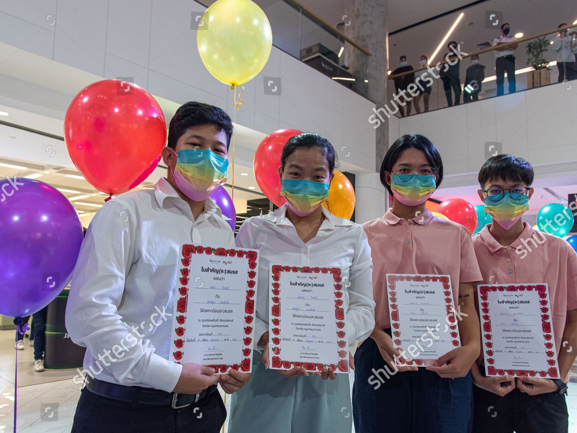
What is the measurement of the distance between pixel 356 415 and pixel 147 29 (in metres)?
4.33

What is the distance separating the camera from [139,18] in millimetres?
4314

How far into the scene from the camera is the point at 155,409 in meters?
1.14

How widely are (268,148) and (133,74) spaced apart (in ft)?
7.71

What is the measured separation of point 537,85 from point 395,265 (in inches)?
290

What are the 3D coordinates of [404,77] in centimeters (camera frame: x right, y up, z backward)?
(238, 286, -860)

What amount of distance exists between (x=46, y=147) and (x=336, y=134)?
4.40 m

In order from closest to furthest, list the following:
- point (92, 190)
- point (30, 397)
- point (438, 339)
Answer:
point (438, 339) < point (30, 397) < point (92, 190)

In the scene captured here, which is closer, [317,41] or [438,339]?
[438,339]

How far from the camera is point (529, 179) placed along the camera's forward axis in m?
1.74

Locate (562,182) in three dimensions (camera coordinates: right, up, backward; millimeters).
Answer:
(5173, 642, -8017)

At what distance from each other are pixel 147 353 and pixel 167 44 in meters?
4.33

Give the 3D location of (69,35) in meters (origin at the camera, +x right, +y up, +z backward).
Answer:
(-2.04, 1.69, -3.77)

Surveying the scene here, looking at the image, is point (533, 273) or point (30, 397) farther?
point (30, 397)

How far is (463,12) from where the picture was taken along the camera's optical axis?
394 inches

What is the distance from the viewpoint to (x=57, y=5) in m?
3.65

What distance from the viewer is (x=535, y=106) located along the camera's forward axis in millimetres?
7346

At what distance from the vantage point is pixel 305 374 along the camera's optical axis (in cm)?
120

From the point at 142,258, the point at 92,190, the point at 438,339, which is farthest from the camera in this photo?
the point at 92,190

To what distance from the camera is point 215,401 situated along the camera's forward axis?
129cm

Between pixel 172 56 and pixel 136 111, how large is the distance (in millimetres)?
3257

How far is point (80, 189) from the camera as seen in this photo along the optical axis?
313 inches

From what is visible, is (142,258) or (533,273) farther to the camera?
(533,273)
